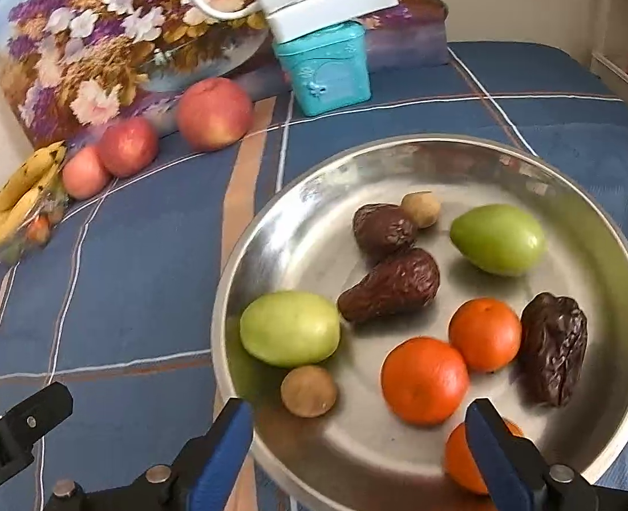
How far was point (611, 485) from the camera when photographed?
0.091 m

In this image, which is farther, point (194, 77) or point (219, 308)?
point (194, 77)

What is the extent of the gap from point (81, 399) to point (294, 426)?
0.183 metres

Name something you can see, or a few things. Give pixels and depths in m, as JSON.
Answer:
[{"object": "green fruit", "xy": [290, 328], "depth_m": 0.159}, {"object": "steel plate", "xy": [302, 240], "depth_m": 0.218}, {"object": "small brown fruit", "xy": [308, 391], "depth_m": 0.150}]

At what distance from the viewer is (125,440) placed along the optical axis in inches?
7.09

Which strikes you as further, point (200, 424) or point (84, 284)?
point (84, 284)

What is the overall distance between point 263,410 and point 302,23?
291 mm

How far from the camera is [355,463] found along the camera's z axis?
13.7 cm

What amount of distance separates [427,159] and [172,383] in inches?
8.50

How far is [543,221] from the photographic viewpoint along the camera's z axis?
0.180 m

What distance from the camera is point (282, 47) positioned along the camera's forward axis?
269 mm

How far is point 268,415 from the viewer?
0.149 metres

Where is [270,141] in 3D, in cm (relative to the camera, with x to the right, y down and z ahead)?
(-4.1, -10.4, 30.7)

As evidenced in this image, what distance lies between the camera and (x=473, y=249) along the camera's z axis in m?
0.167

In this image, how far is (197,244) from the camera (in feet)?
0.826

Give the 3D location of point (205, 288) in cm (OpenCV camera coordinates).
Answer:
(-7.4, 2.0, 22.8)

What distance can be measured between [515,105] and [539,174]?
136 millimetres

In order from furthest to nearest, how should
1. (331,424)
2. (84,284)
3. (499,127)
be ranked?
1. (84,284)
2. (499,127)
3. (331,424)
